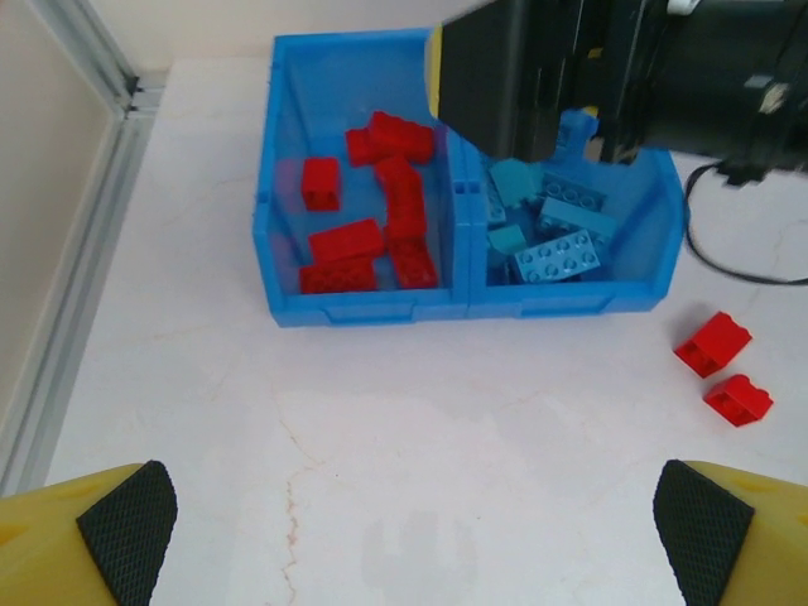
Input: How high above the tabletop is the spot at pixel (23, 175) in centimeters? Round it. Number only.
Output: 3
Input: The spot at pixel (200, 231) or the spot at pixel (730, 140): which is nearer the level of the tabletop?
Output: spot at pixel (200, 231)
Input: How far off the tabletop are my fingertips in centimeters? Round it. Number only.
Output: 30
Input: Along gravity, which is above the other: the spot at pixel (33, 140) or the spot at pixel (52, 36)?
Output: spot at pixel (52, 36)
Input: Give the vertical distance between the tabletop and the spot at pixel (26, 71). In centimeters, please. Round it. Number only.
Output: 7
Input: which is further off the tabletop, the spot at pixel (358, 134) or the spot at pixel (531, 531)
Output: spot at pixel (358, 134)
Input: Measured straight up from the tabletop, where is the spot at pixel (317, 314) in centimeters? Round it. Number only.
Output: 5
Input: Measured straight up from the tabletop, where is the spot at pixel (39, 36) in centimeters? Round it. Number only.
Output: 7
